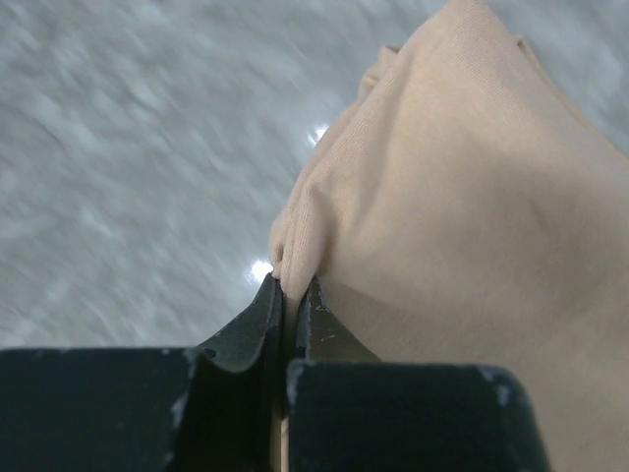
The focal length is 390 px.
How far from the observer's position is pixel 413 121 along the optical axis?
147 millimetres

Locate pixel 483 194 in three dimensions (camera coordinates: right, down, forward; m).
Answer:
(0.064, -0.017, 0.143)

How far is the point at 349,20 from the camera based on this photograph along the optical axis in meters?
0.166

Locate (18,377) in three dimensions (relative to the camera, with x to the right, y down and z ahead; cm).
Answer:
(-2.5, 1.2, 3.3)

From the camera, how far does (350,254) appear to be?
0.498 feet

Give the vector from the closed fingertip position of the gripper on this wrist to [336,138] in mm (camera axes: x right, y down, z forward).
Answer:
(16, -59, 8)

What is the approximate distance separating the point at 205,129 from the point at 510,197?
0.464 feet

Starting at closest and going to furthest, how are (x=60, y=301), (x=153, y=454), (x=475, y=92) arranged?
1. (x=153, y=454)
2. (x=475, y=92)
3. (x=60, y=301)

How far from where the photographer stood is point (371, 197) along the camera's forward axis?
15.0 cm

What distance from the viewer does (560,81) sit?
144mm

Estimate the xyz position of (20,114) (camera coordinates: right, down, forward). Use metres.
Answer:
(-0.176, -0.075, 0.229)

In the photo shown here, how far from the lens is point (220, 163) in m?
0.191

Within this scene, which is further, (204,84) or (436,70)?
(204,84)

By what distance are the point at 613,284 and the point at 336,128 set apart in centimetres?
11.6

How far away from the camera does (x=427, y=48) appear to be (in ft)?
0.471

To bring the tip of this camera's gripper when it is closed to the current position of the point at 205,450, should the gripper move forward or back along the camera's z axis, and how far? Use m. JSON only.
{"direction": "back", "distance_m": 0.107}

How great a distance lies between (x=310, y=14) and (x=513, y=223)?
12.5 centimetres

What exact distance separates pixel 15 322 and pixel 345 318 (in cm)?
22.6

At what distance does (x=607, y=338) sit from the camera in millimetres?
135

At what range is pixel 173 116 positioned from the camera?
0.645 feet

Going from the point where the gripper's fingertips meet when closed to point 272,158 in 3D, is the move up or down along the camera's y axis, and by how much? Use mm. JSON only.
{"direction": "up", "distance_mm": 55}

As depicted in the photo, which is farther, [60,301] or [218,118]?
[60,301]

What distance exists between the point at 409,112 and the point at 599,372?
117 mm

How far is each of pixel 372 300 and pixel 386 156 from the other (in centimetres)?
5.6

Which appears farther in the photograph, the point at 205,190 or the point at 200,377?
the point at 205,190

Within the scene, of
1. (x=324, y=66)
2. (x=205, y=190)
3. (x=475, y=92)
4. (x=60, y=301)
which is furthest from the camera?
(x=60, y=301)

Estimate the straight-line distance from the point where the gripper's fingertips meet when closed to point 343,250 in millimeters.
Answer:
22
